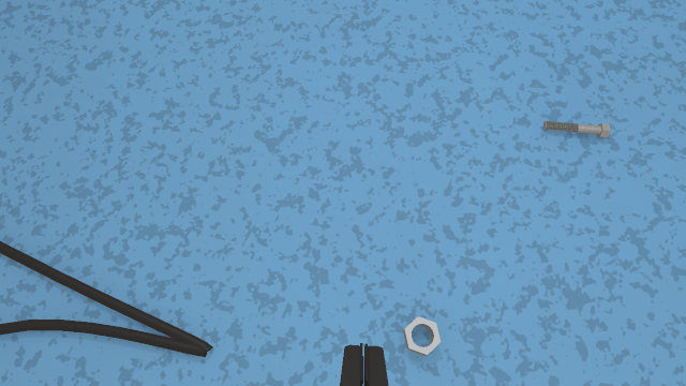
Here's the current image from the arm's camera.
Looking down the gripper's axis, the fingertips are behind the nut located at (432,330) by 6 cm.
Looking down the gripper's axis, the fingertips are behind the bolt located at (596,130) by 14 cm.
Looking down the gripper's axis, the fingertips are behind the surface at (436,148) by 14 cm.
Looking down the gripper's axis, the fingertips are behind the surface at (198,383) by 4 cm.
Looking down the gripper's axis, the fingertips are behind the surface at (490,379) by 5 cm.
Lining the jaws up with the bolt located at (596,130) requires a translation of 14 cm right and 4 cm up.
